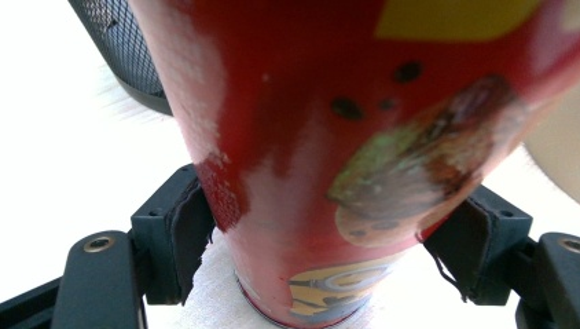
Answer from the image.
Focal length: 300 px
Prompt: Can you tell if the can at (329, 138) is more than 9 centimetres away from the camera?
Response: No.

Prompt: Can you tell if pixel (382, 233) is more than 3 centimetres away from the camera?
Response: Yes.

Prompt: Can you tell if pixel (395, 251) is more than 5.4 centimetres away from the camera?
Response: Yes.

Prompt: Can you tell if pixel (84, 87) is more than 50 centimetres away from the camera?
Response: No.

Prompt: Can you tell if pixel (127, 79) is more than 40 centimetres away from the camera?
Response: No.

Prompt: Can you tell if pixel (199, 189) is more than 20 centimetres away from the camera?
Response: No.

